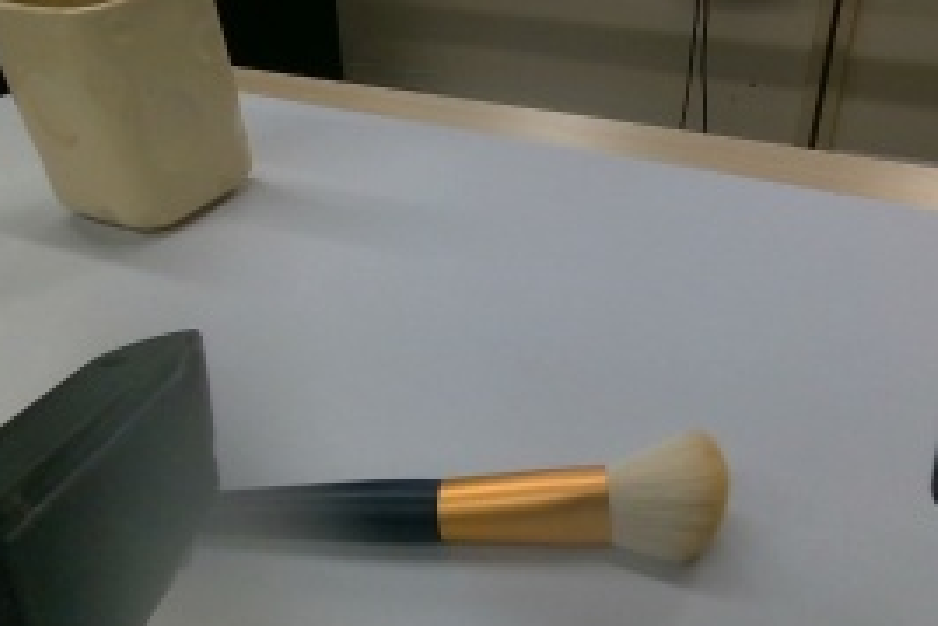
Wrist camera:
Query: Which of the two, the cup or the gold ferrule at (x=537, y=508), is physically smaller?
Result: gold ferrule
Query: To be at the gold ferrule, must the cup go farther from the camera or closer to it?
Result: closer
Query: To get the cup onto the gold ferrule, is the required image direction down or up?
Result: down
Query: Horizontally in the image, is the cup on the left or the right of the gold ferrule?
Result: left
